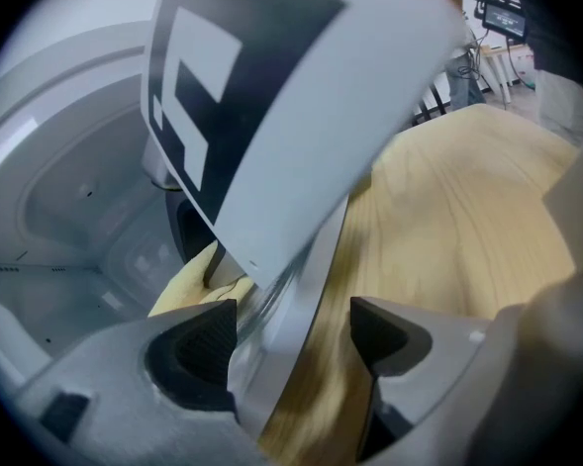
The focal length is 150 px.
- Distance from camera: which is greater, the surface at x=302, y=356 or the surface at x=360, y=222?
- The surface at x=360, y=222.
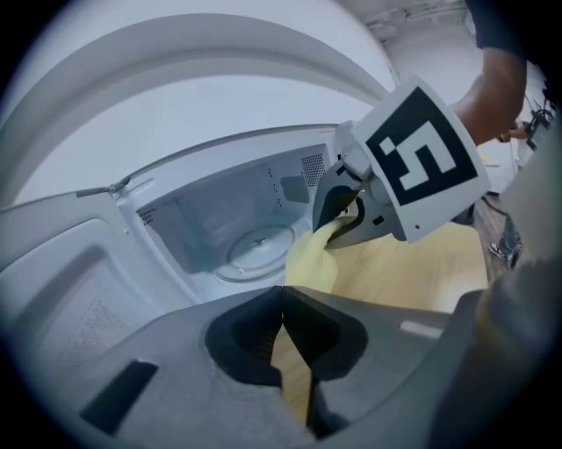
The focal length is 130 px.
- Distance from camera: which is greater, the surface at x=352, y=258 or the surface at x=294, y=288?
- The surface at x=352, y=258.
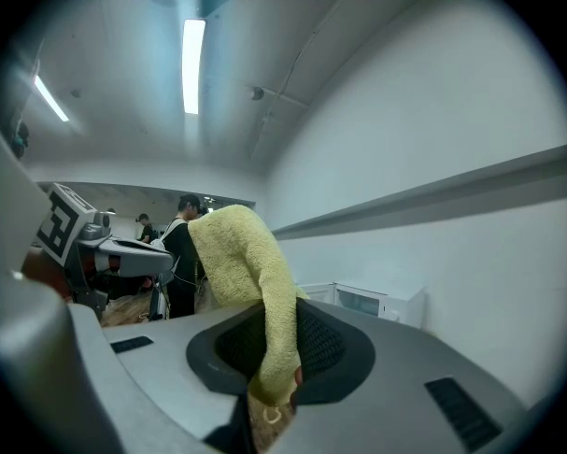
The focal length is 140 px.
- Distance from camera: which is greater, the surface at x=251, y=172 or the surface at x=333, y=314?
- The surface at x=251, y=172.
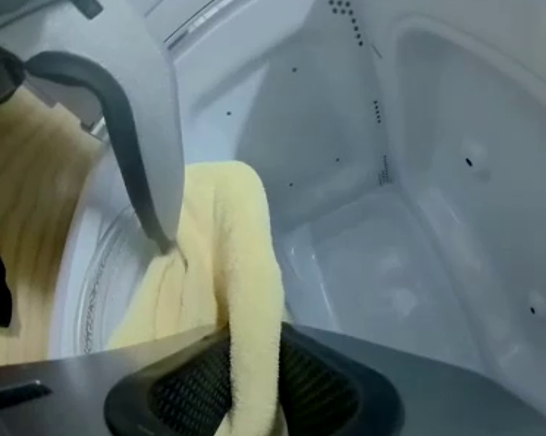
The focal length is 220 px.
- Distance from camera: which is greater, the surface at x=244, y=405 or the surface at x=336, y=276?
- The surface at x=336, y=276.
